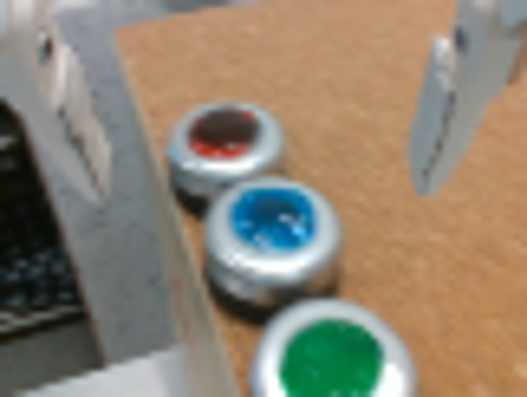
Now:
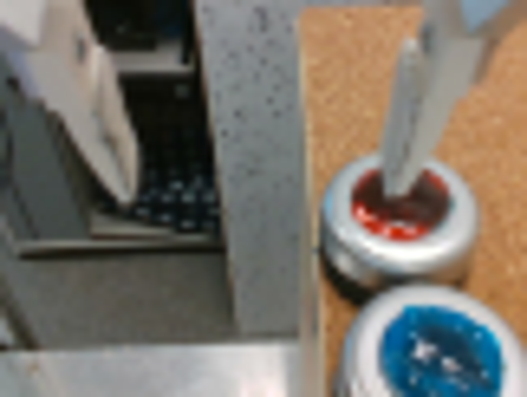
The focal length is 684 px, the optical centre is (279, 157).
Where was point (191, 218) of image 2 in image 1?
[44, 292]
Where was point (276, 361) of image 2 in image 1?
[156, 368]
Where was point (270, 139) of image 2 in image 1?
[110, 187]
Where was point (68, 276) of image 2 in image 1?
out of view
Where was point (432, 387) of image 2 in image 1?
[268, 231]
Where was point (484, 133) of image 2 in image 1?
[280, 90]
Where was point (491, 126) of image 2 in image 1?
[284, 85]
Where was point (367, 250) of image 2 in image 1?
[207, 169]
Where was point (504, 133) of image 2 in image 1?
[294, 87]
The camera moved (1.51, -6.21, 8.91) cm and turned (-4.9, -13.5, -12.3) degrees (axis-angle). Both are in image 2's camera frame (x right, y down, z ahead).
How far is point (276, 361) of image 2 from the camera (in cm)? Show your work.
Match in image 1: (156, 368)
Lens distortion: small
With the camera's turn undone = (156, 368) rotated by (4.9, 13.5, 12.3) degrees = (284, 289)
Shift in y = 289 - 361 = -72 px
Pixels from centre = 289 - 157 = 132 px
Depth = (focal length × move down - pixels from centre × move ahead) / shift = (684 × (-6.21) - 132 × 8.91) / (-72) = (-4247.64 - 1176.12) / (-72) = -5423.76 / (-72) = 75.3 cm
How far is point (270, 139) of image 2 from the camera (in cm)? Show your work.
Match in image 1: (110, 187)
Lens distortion: small
With the camera's turn undone = (110, 187) rotated by (4.9, 13.5, 12.3) degrees = (277, 110)
Shift in y = 110 - 139 = -29 px
Pixels from centre = 110 - 157 = -47 px
Depth = (focal length × move down - pixels from centre × move ahead) / shift = (684 × (-6.21) - (-47) × 8.91) / (-29) = (-4247.64 - (-418.77)) / (-29) = -3828.87 / (-29) = 132.0 cm
